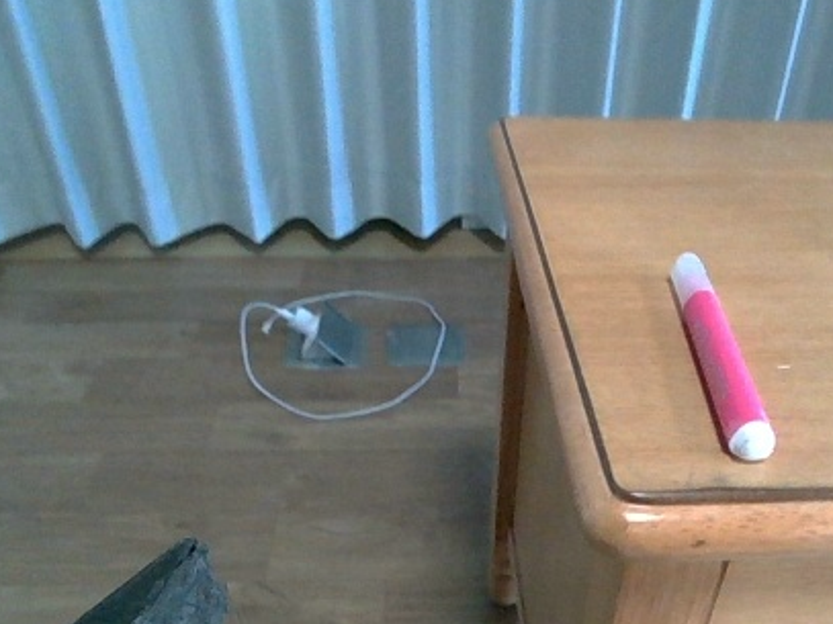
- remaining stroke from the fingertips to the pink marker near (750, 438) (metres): 0.156
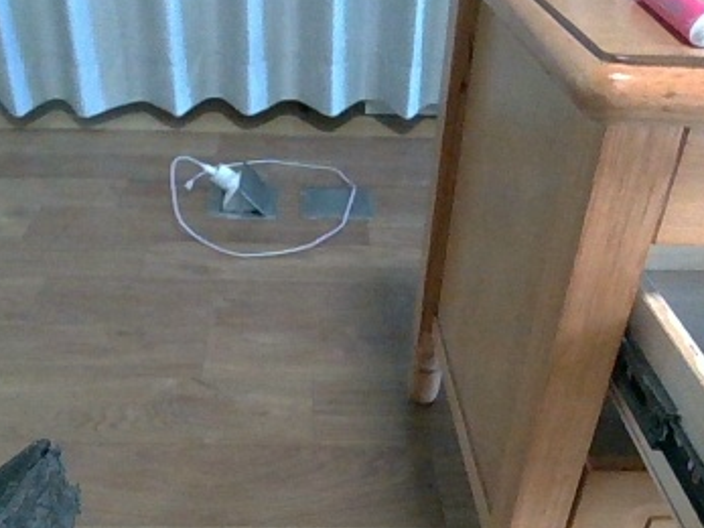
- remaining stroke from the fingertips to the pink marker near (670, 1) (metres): 0.327
